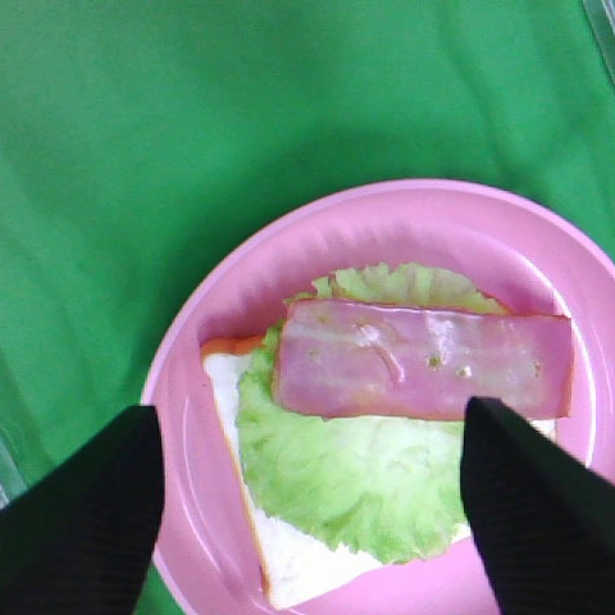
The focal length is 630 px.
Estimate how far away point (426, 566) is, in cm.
27.9
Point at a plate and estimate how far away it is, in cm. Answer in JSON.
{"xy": [520, 253], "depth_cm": 25.7}
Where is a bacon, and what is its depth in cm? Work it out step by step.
Pixel: (352, 359)
Endpoints: (419, 418), (427, 309)
Size in the image = sqrt((427 - 419)^2 + (418 - 309)^2) = 109 px
True size: about 4.2 cm
Depth = focal length * true size / size in the image = 630 * 4.2 / 109 = 24.3 cm
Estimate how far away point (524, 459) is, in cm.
9.3
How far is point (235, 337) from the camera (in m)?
0.245
